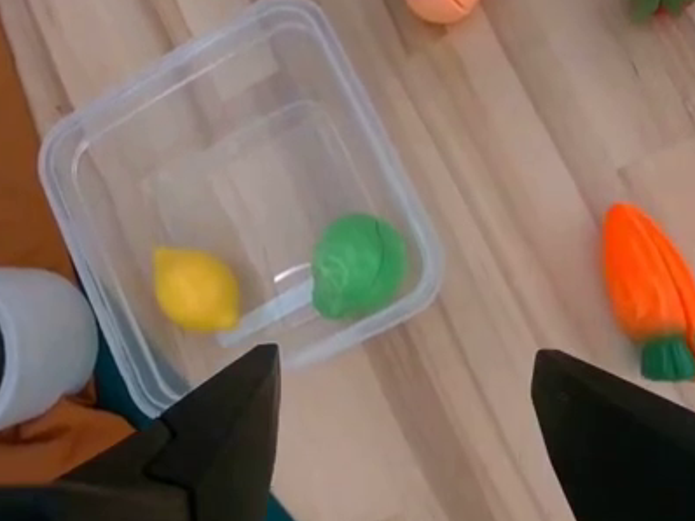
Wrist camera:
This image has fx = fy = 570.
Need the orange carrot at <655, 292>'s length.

0.093 m

